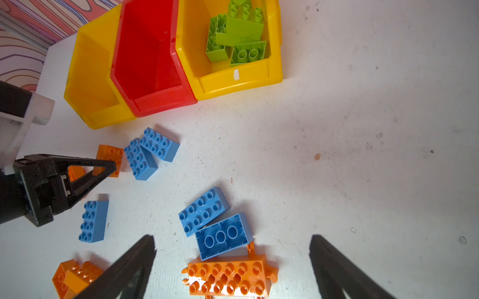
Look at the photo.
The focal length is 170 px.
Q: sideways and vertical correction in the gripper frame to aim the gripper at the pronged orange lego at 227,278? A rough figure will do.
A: left by 1cm and down by 12cm
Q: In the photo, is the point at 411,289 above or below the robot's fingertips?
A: below
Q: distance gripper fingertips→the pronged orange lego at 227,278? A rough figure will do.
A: 13cm
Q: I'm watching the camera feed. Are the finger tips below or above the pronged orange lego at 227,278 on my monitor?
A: above
